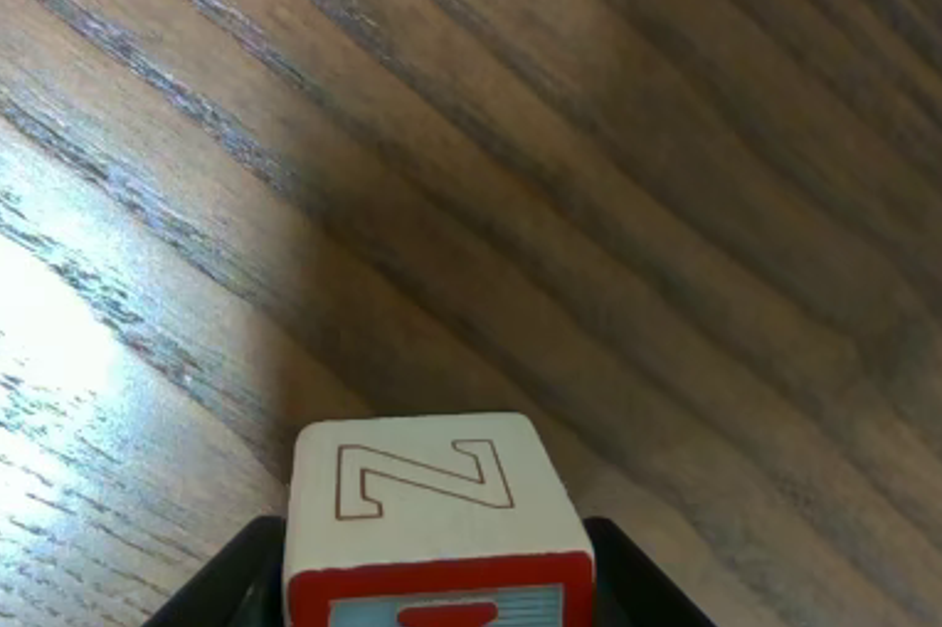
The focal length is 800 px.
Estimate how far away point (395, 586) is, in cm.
7.3
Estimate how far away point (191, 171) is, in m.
0.092
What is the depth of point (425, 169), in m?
0.095
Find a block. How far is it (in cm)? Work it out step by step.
Pixel: (437, 564)
Endpoints: (284, 566), (593, 566)
Size in the image = 593 - 284 = 309 px
True size: about 2.9 cm
Distance from the camera = focal length * true size / size in the image = 800 * 2.9 / 309 = 7.5 cm
